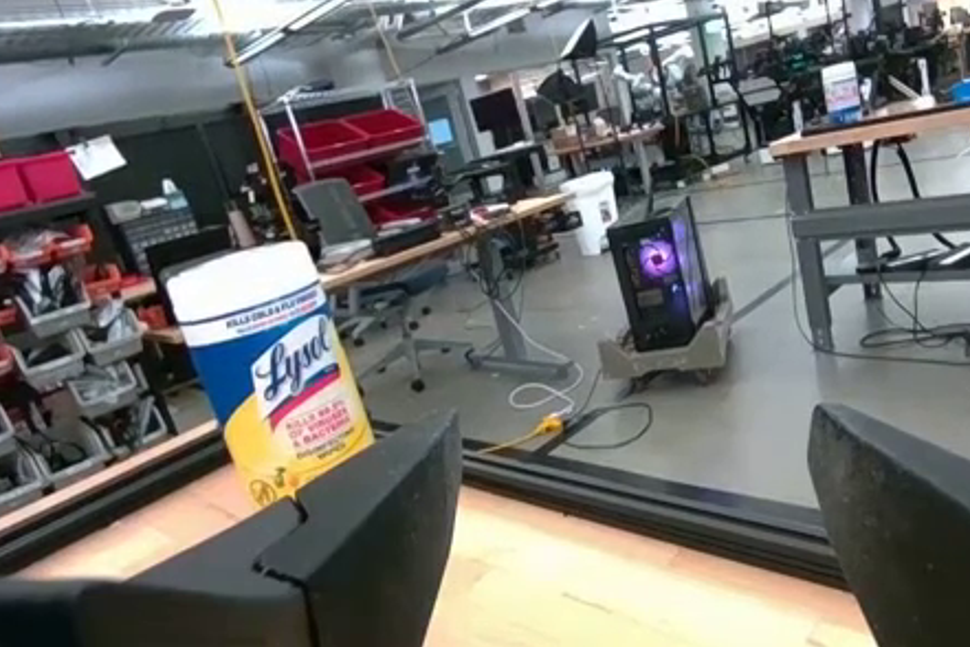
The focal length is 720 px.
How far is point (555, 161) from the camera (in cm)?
469.0
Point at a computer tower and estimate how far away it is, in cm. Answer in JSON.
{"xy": [656, 245], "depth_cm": 250.4}
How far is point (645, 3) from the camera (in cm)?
490.0
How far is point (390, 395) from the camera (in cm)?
333.5
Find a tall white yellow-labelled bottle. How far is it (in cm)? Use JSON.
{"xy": [249, 304], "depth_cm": 50.3}
